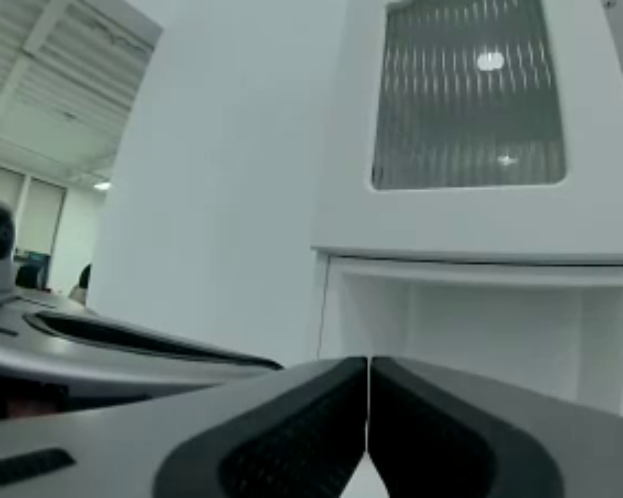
Query: Say the depth of the spot at pixel (100, 300).
Result: 119.3 centimeters
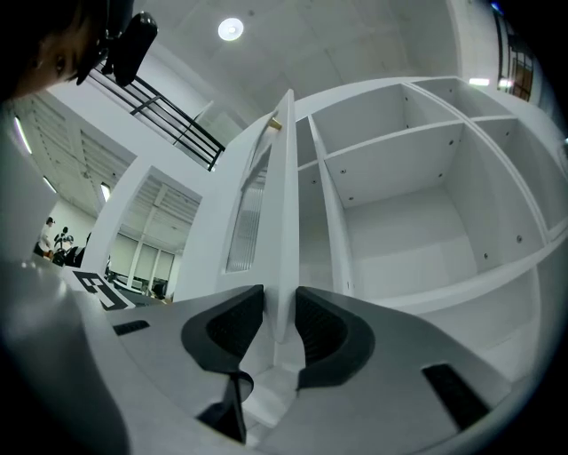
Query: Say the depth of the spot at pixel (224, 184).
Result: 133.0 centimeters
